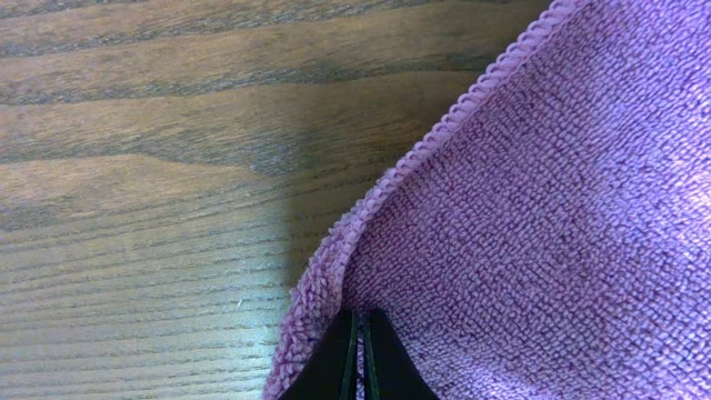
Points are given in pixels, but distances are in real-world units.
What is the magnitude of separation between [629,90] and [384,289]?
71 mm

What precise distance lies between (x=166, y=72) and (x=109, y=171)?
1.28 inches

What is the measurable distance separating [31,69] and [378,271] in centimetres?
10.9

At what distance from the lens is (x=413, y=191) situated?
8.7 centimetres

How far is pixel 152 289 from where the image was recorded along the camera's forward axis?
0.104 metres

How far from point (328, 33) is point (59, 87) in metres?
0.076

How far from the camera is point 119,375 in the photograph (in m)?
0.111

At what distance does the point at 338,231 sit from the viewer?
9.1cm

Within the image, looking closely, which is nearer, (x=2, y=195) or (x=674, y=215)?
(x=674, y=215)

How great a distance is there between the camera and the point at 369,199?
0.087 m

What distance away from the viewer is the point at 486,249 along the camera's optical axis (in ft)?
0.282

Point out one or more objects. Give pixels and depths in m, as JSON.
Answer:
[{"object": "cloth", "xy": [556, 222], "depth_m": 0.083}]

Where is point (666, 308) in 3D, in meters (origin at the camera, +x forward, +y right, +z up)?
(0.081, 0.070, -0.024)

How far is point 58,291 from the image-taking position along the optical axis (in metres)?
0.109

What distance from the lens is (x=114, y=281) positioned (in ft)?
0.346

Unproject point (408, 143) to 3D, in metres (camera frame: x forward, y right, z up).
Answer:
(0.088, 0.012, 0.014)

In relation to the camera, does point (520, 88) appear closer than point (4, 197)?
Yes
